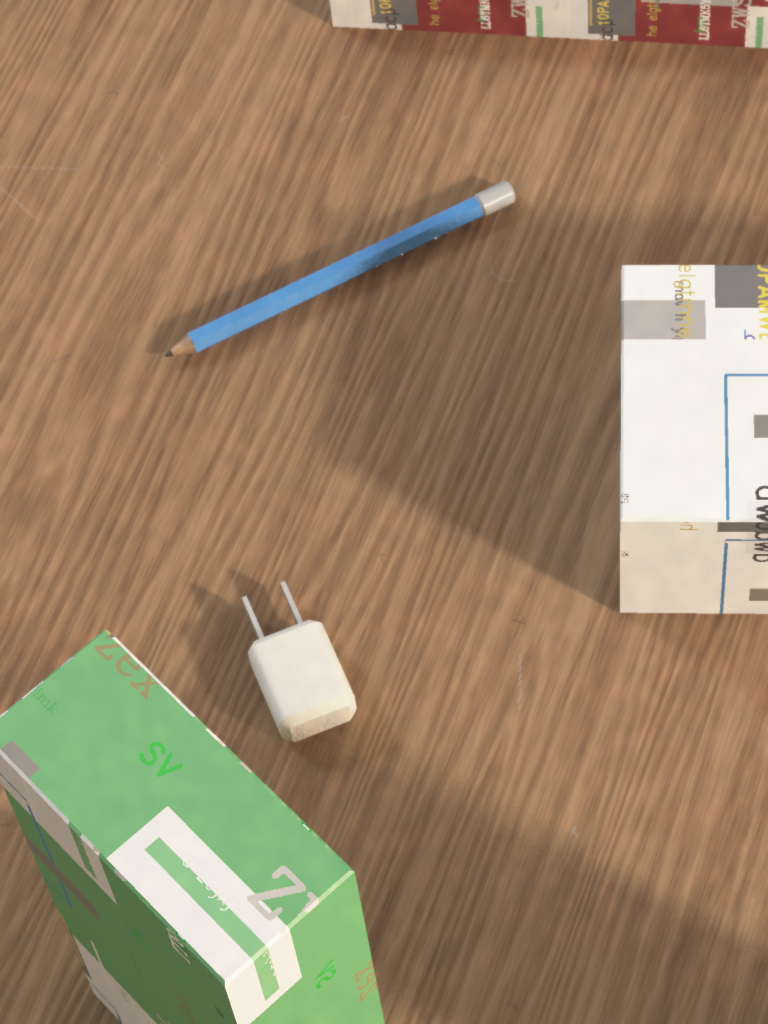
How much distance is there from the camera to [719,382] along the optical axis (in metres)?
0.846

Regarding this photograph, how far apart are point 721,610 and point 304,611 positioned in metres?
0.128

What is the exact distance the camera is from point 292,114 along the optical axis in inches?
38.61

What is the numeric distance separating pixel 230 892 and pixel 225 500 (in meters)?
0.274

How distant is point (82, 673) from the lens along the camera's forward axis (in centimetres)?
67.8

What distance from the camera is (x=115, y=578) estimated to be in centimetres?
89.3

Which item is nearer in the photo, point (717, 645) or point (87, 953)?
point (87, 953)

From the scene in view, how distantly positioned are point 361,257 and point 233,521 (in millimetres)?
103

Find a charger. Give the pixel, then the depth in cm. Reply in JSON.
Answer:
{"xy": [300, 676], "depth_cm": 85.4}

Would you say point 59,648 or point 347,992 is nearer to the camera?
point 347,992

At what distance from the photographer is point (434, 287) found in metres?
0.940

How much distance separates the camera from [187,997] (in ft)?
2.262

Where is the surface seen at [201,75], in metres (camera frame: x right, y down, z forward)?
(-0.064, -0.152, 0.992)

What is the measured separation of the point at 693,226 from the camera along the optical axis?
946 millimetres

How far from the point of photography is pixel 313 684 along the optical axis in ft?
2.796

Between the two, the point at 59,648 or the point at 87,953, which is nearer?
the point at 87,953

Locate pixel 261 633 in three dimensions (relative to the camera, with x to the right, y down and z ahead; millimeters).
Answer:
(-37, 37, 867)

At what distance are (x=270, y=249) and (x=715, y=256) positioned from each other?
0.486 feet
